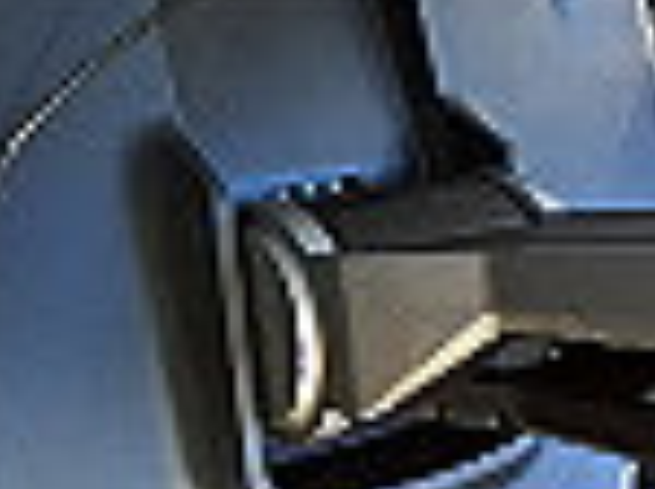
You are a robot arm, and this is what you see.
**depth from camera for point (x=388, y=475)
Use centimeters. Just the number.**
47.7

**Would point (x=580, y=475) be more than 100 centimetres from the camera in this shot? Return a boolean.**
false

**Estimate the camera's range to point (x=441, y=475). Use centimeters. Just the number.**
48.6

**Can you tell how far point (x=545, y=467) is from the camera, in centimeters? Just the number.**
53.8

**Guess how far point (x=484, y=467) is from the lens. Use centimeters. Just the number.**
50.5

**Point (x=406, y=475) is how far from the camera, in centimeters? Just the number.**
48.0

**Could you tell me how far apart point (x=441, y=475) and point (x=388, y=475) really are, in centimeters? Just the number.**
3.3

